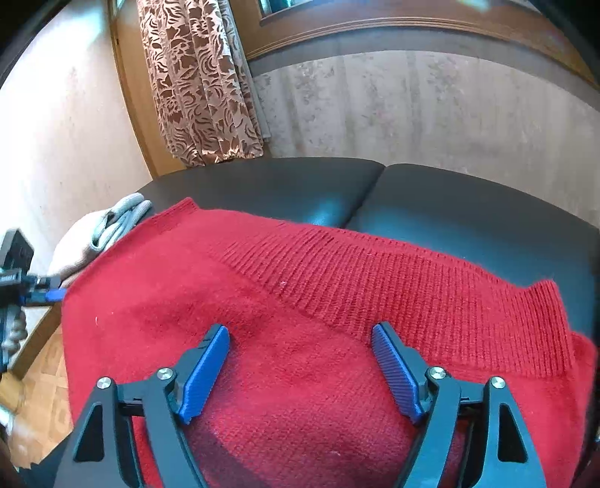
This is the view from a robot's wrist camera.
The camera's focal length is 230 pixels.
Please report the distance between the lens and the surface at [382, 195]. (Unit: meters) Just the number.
0.311

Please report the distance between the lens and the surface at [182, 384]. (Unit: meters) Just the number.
0.065

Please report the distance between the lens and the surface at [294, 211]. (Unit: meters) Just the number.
0.321

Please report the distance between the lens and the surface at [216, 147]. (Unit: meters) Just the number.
0.651

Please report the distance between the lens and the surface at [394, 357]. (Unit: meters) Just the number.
0.085

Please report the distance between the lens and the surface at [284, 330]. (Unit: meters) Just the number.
0.128

